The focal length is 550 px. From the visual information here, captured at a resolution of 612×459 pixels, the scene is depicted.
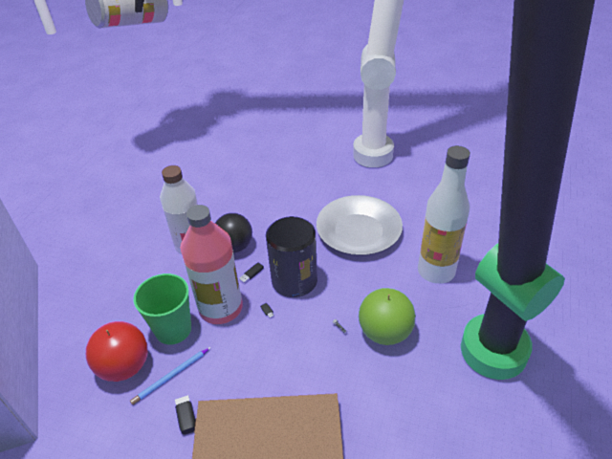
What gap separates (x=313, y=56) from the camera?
1.421 m

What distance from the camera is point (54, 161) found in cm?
113.9

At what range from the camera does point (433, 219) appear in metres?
0.784

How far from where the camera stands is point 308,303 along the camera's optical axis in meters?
0.847

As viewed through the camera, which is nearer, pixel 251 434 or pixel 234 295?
pixel 251 434

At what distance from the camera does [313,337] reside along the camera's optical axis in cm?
80.3

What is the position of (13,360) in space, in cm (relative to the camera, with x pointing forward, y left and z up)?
(69.7, 36.9, -16.6)

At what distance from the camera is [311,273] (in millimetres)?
831

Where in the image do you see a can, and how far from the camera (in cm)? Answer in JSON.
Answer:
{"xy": [292, 255], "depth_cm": 78.6}

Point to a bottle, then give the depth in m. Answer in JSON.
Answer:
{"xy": [446, 220], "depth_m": 0.772}

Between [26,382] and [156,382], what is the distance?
16.5cm

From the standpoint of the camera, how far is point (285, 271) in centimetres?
81.1

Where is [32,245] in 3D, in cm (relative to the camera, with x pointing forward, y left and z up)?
(96.3, 47.9, -2.8)

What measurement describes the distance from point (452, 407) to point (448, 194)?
0.924ft

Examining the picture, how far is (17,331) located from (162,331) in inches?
7.44

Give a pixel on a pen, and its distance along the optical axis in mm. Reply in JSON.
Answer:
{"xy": [167, 377], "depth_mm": 756}

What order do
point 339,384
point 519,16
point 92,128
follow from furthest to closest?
point 92,128 > point 339,384 > point 519,16

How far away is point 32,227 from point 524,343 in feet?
2.762

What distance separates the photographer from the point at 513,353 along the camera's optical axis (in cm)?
73.0

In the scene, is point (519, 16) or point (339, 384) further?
point (339, 384)
